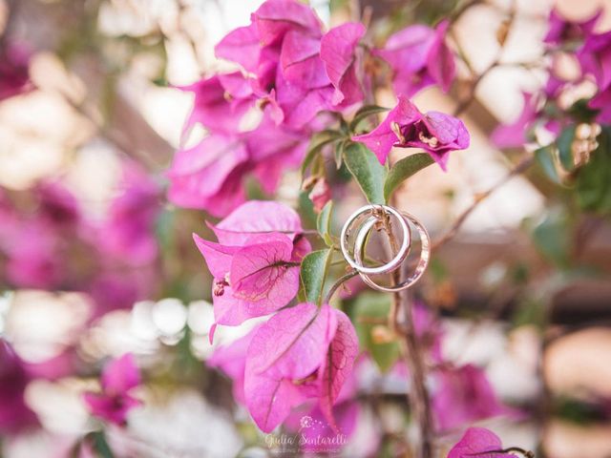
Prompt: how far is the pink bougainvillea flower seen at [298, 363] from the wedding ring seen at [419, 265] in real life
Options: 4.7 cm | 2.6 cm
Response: 4.7 cm

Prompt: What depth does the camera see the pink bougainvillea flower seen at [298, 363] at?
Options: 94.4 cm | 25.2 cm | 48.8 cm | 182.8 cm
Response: 25.2 cm

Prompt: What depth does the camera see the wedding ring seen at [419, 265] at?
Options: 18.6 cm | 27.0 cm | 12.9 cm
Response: 27.0 cm

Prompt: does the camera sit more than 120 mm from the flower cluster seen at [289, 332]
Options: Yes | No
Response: Yes

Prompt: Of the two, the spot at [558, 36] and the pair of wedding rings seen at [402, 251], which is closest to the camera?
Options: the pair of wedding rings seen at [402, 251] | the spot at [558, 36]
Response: the pair of wedding rings seen at [402, 251]

